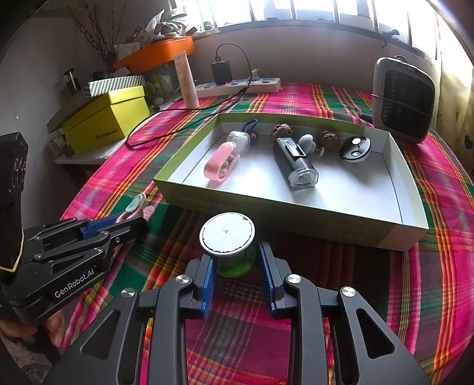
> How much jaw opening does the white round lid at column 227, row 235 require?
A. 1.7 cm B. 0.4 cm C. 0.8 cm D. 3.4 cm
D
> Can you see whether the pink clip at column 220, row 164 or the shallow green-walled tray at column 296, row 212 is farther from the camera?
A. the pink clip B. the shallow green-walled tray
A
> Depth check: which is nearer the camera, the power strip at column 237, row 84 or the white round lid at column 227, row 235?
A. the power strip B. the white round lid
B
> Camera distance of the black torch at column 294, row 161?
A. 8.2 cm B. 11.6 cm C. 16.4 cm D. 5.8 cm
C
